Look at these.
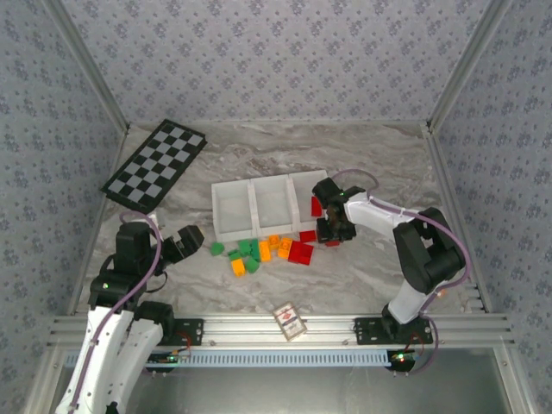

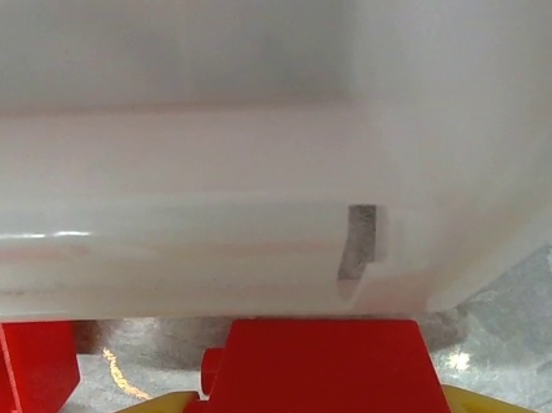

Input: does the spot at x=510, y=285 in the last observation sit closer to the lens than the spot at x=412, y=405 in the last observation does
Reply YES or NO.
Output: NO
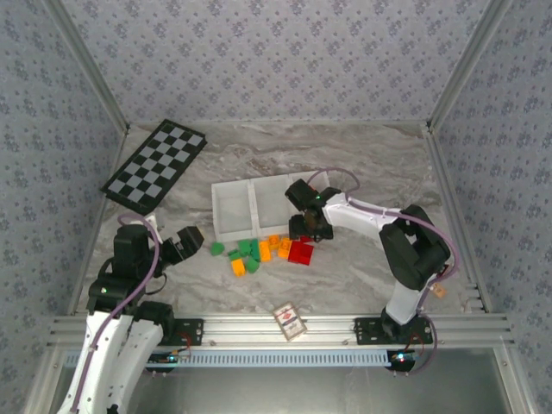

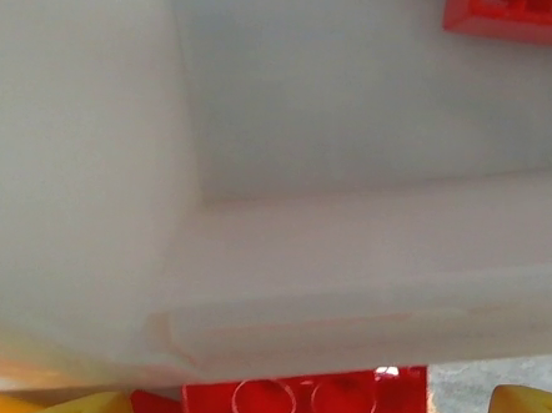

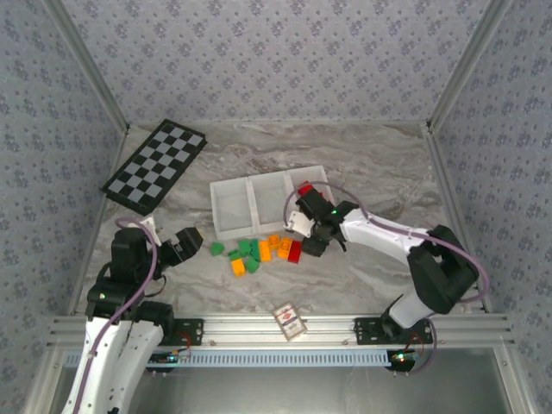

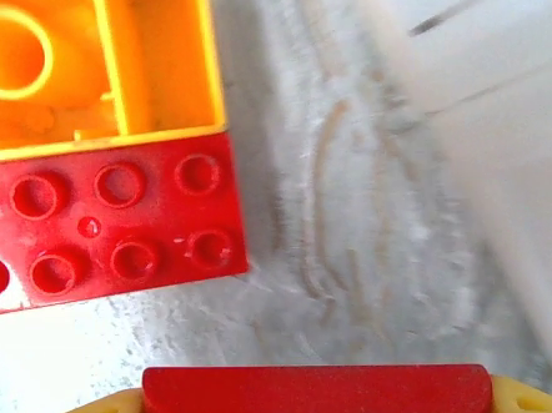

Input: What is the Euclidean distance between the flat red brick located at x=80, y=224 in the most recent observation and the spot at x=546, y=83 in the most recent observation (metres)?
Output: 0.098
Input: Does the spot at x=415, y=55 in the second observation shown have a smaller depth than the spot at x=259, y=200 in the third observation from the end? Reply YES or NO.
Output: YES
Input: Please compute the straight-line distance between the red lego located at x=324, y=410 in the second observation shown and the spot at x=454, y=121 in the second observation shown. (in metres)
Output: 0.055
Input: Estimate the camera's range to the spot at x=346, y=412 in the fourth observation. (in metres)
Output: 0.093
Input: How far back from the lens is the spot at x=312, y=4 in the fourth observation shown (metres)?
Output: 0.098
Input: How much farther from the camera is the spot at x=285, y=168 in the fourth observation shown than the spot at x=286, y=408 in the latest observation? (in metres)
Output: 0.031
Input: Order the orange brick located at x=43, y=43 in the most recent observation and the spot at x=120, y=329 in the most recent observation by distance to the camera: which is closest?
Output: orange brick located at x=43, y=43 in the most recent observation
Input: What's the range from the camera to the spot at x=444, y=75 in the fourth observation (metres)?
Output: 0.098
